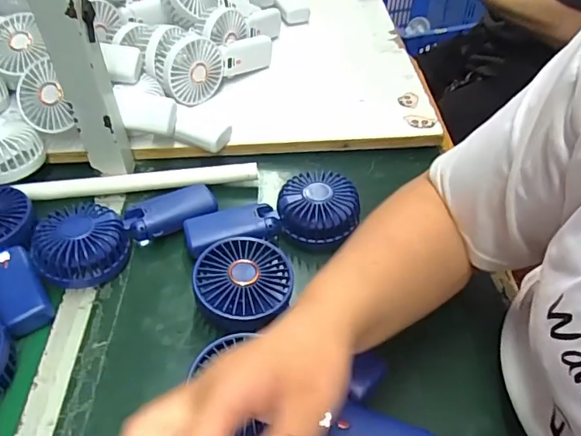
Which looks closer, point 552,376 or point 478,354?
point 552,376

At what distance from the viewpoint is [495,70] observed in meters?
0.94

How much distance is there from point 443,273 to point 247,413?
0.675 ft

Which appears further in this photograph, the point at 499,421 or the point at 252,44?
the point at 252,44

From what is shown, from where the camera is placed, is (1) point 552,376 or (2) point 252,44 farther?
(2) point 252,44

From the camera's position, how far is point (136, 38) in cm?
63.0

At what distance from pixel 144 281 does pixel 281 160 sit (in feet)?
0.76

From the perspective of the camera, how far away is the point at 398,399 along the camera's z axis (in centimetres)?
39.5

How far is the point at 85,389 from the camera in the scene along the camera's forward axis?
393mm

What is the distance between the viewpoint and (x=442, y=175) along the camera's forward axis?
0.39m

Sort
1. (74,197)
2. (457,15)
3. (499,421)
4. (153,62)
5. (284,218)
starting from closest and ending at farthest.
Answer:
(499,421), (284,218), (74,197), (153,62), (457,15)

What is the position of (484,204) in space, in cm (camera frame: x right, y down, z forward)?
(13.6, -1.0, 34.5)

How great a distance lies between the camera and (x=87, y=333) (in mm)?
430

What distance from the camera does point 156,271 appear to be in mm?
488

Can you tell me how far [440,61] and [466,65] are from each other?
0.13m

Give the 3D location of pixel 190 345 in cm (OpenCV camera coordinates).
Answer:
(-8.7, 11.1, 42.1)

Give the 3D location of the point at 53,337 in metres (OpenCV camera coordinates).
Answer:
(-0.214, 0.108, 0.433)

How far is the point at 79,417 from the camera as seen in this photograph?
1.238ft

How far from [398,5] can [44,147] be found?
63.29 inches

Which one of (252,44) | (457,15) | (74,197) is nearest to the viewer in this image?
(74,197)

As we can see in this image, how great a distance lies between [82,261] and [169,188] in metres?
0.14

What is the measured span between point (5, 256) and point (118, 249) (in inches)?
4.45

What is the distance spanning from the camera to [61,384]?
15.66 inches
